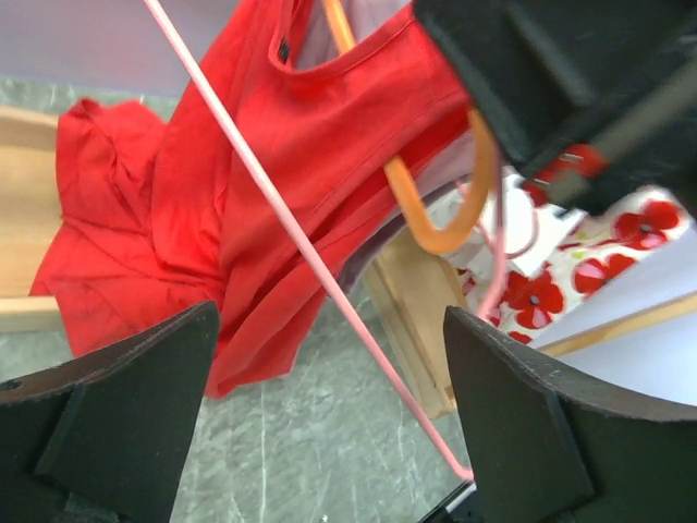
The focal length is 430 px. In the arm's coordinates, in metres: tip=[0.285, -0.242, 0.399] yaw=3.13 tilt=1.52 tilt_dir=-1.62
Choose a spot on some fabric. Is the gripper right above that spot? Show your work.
Fabric: at (603, 247)
Spot straight below the gripper: (105, 470)
Error right in the picture ≈ 0.314 m
Error up in the picture ≈ 0.182 m
Picture right, in the arm's axes = (cos(yaw), sin(yaw)) = (cos(3.13), sin(3.13)) = (-1.000, 0.012)
Picture up, in the arm's axes = (-sin(yaw), cos(yaw)) = (-0.012, -1.000)
Move = error right × picture right + error up × picture up = 0.314 × (-1.000, 0.012) + 0.182 × (-0.012, -1.000) = (-0.316, -0.178) m
New position = tip + move = (0.285, -0.242) + (-0.316, -0.178) = (-0.031, -0.420) m
Length of the move = √((-0.316)² + (-0.178)²) = 0.363 m
Lined up (within 0.02 m)? 0.363 ≥ 0.02, so no
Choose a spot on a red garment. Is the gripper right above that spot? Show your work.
Red garment: at (170, 228)
Spot straight below the gripper: (105, 470)
Error right in the picture ≈ -0.019 m (as if seen from straight overhead; perspective puts the point's pixel right of the landing spot)
Error up in the picture ≈ 0.256 m
Picture right, in the arm's axes = (cos(yaw), sin(yaw)) = (cos(3.13), sin(3.13)) = (-1.000, 0.012)
Picture up, in the arm's axes = (-sin(yaw), cos(yaw)) = (-0.012, -1.000)
Move = error right × picture right + error up × picture up = -0.019 × (-1.000, 0.012) + 0.256 × (-0.012, -1.000) = (0.016, -0.256) m
New position = tip + move = (0.285, -0.242) + (0.016, -0.256) = (0.301, -0.498) m
Length of the move = √(0.016² + (-0.256)²) = 0.256 m
Lined up (within 0.02 m)? 0.256 ≥ 0.02, so no
